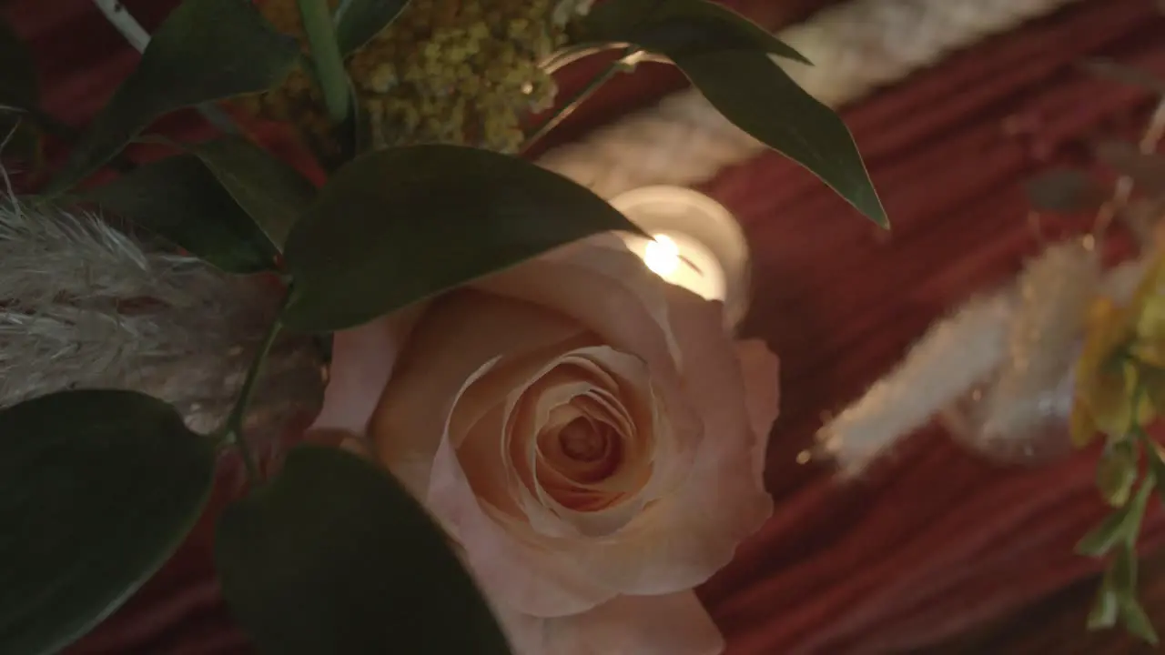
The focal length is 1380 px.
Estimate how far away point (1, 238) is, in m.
0.229
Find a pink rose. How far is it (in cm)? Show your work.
Location: (571, 442)
Opposite edges: (400, 312), (724, 560)
Size in the image = sqrt((724 - 400)^2 + (560 - 312)^2) = 408 px
True size: about 6.7 cm
Distance from the camera = focal length * true size / size in the image = 1380 * 6.7 / 408 = 22.7 cm
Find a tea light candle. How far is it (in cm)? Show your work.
Location: (690, 244)
Opposite edges: (632, 190), (747, 297)
Size in the image = sqrt((747 - 632)^2 + (297 - 190)^2) = 157 px
True size: about 4.3 cm
Distance from the camera = focal length * true size / size in the image = 1380 * 4.3 / 157 = 37.8 cm
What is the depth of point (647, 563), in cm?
23.6
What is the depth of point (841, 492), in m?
0.383
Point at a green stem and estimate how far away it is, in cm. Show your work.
Location: (248, 394)
Opposite edges: (248, 476), (288, 289)
Size in the image = sqrt((288 - 248)^2 + (476 - 289)^2) = 191 px
True size: about 3.0 cm
Distance from the camera = focal length * true size / size in the image = 1380 * 3.0 / 191 = 21.7 cm
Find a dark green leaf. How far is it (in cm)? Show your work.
Location: (428, 230)
Opposite edges: (288, 268), (589, 191)
Size in the image = sqrt((589 - 288)^2 + (268 - 191)^2) = 311 px
True size: about 4.5 cm
Distance from the camera = focal length * true size / size in the image = 1380 * 4.5 / 311 = 20.0 cm
